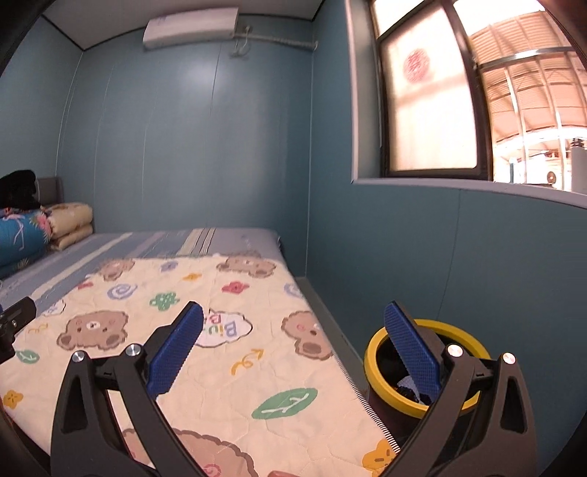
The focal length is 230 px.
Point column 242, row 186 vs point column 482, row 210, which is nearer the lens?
point column 482, row 210

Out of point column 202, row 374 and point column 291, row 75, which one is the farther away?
point column 291, row 75

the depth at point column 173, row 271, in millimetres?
744

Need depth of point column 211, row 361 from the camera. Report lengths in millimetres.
367

